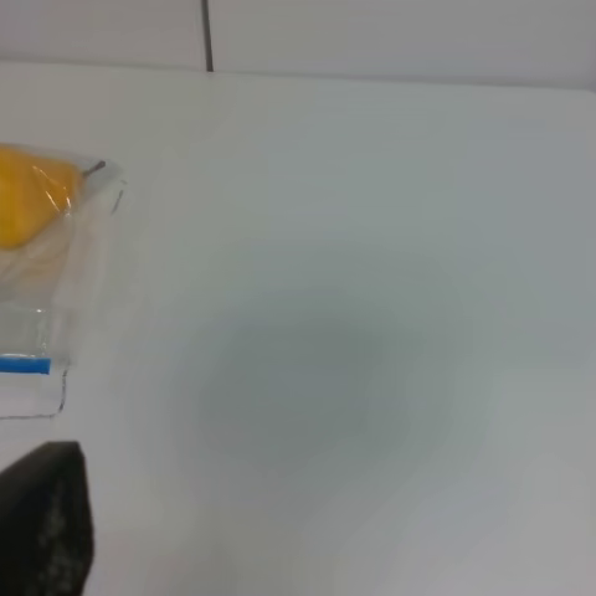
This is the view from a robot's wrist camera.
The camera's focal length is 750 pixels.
I need the distance between the fingertips and the point near (x=0, y=193). (in inches) Tell me briefly. -> Approximately 17.6 inches.
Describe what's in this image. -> A mostly empty white surface with a clear plastic bag holding something yellow-orange at the left edge, and a dark gripper part in the lower-left corner.
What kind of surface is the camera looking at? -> It's a plain, smooth white tabletop-like surface.
